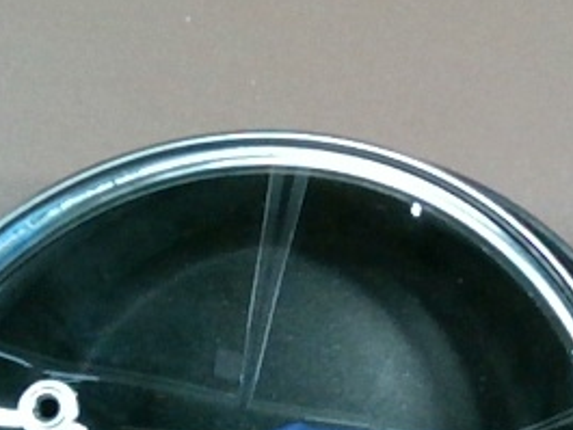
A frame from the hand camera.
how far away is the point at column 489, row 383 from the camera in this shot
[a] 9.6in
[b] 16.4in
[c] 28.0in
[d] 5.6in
a
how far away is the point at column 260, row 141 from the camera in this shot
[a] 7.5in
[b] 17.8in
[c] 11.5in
a
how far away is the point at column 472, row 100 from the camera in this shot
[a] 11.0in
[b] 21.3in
a
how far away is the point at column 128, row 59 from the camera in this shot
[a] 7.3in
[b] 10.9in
b
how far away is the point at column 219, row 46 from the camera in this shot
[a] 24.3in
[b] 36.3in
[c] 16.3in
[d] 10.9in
d
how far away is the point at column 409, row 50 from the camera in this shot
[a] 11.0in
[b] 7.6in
a
